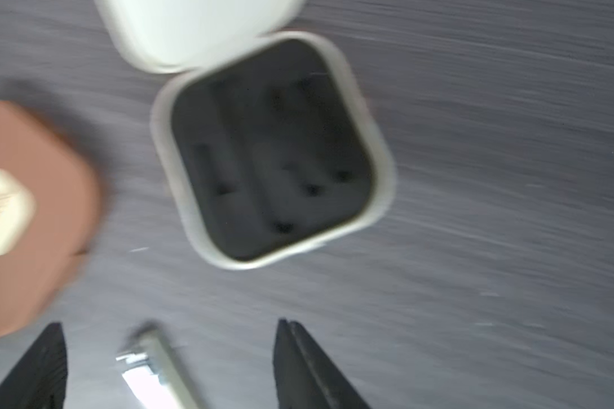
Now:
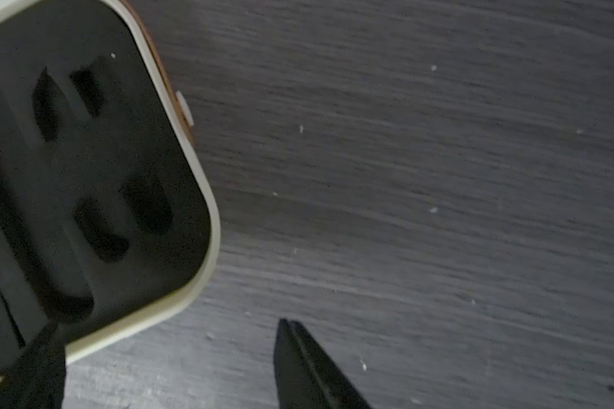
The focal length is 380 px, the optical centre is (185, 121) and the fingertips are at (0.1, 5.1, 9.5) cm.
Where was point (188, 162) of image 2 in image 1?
[365, 139]
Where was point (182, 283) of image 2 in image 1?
[359, 214]
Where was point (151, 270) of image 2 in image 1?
[335, 205]
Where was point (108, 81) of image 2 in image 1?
[312, 91]
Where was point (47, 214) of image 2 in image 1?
[271, 167]
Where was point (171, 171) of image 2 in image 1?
[350, 147]
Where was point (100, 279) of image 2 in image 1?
[304, 208]
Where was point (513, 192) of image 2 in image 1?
[596, 177]
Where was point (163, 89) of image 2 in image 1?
[349, 95]
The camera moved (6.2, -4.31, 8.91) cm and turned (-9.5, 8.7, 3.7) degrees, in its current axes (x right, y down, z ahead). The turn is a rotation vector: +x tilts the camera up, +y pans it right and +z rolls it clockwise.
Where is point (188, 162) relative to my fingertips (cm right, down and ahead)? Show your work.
Same point in image 1: (365, 139)
Lens distortion: small
With the camera's turn undone = (365, 139) rotated by (9.5, -8.7, -3.7) degrees = (298, 67)
Disparity in x = 298 - 188 = 110 px
Pixels from centre = 298 - 185 = 113 px
Depth = (focal length * move right - pixels from centre * move ahead) / disparity = (380 * 6.2 - 113 * 8.91) / 110 = (2356 - 1006.83) / 110 = 1349.17 / 110 = 12.3 cm
Right of the camera = (x - centre x) * depth / focal length = (188 - 185) * 12.3 / 380 = 0.1 cm
Down from the camera = (y - centre y) * depth / focal length = (162 - 121) * 12.3 / 380 = 1.3 cm
Offset = (right, down, depth) - fingertips = (0.1, 1.3, 12.3) - (0.1, 5.1, 9.5) = (0.0, -3.8, 2.8) cm
Between the fingers? no
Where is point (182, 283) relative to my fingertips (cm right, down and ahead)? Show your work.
Same point in image 1: (359, 214)
Lens distortion: small
With the camera's turn undone = (359, 214) rotated by (9.5, -8.7, -3.7) degrees = (293, 137)
Disparity in y = 137 - 283 = -146 px
Pixels from centre = 137 - 121 = 16 px
Depth = (focal length * move down - pixels from centre * move ahead) / disparity = (380 * (-4.31) - 16 * 8.91) / (-146) = (-1637.8 - 142.56) / (-146) = -1780.36 / (-146) = 12.2 cm
Right of the camera ≈ -0.1 cm
Down from the camera ≈ 4.9 cm
Offset = (right, down, depth) - fingertips = (-0.1, 4.9, 12.2) - (0.1, 5.1, 9.5) = (-0.2, -0.2, 2.7) cm
Between the fingers? no
